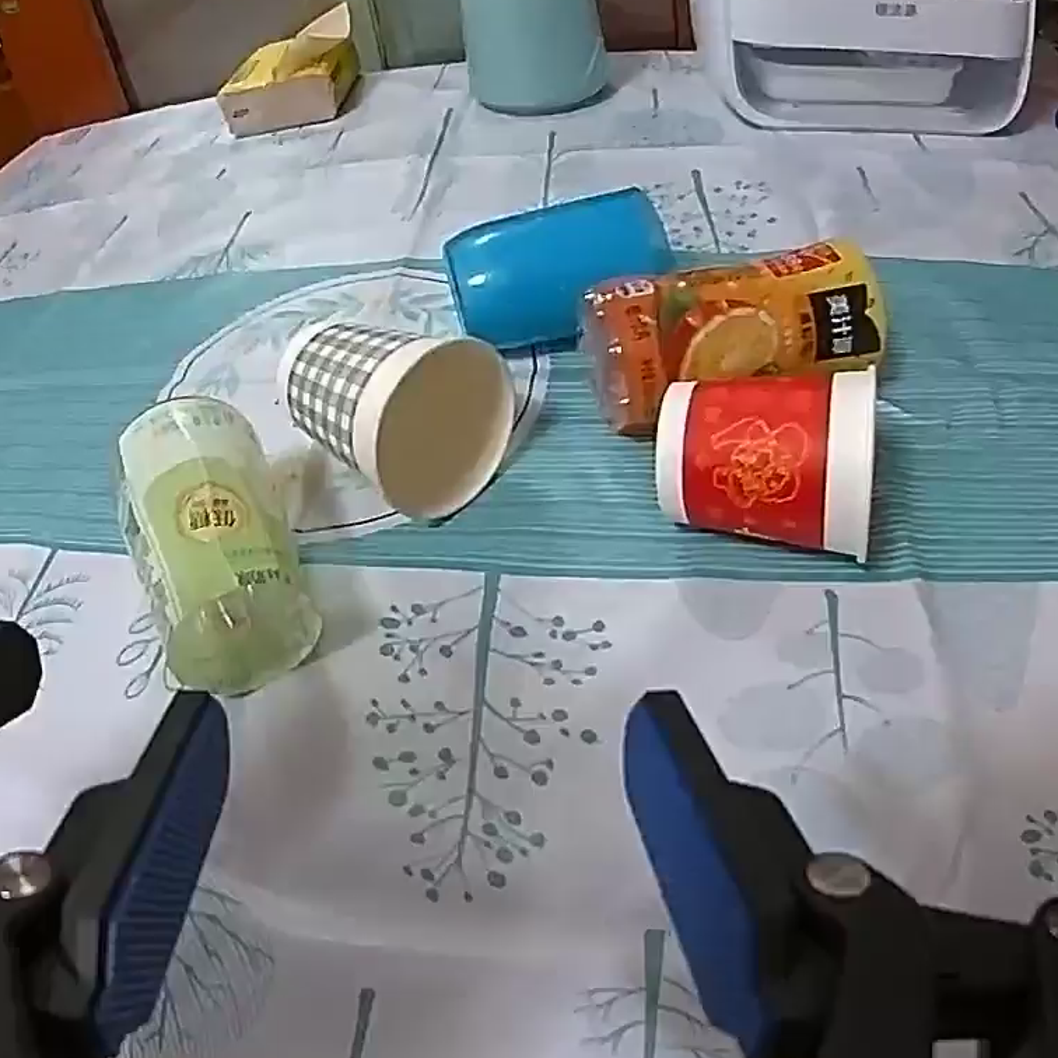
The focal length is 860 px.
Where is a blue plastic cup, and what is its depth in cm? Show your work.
Location: (519, 274)
Opposite edges: (456, 300), (669, 244)
Size in the image = √((669 - 456)² + (300 - 244)²) = 220 px
True size ≈ 10.1 cm
Distance from the camera = focal length · true size / size in the image = 860 · 10.1 / 220 = 39.5 cm
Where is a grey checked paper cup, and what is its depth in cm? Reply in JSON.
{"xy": [419, 413], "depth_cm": 32.0}
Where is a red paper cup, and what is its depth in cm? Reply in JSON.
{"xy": [753, 458], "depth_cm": 27.4}
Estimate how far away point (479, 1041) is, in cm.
20.5
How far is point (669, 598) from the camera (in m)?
0.301
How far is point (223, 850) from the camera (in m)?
0.262
